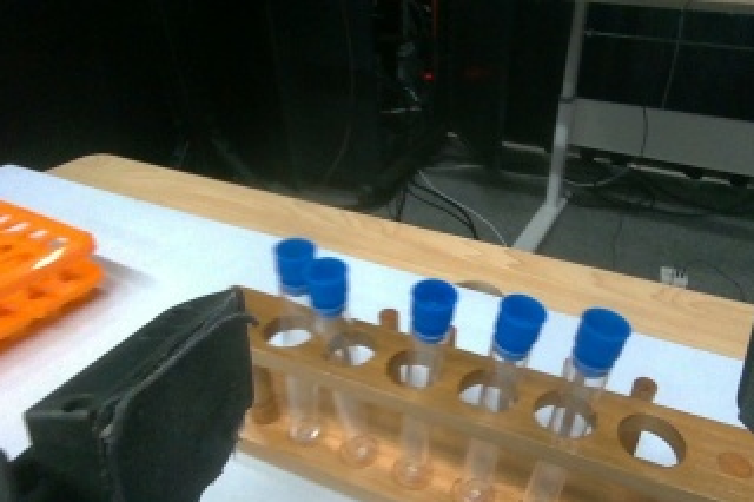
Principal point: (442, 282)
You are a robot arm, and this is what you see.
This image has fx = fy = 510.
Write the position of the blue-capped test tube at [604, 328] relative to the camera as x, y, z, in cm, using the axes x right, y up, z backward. [5.3, -1.6, -16.8]
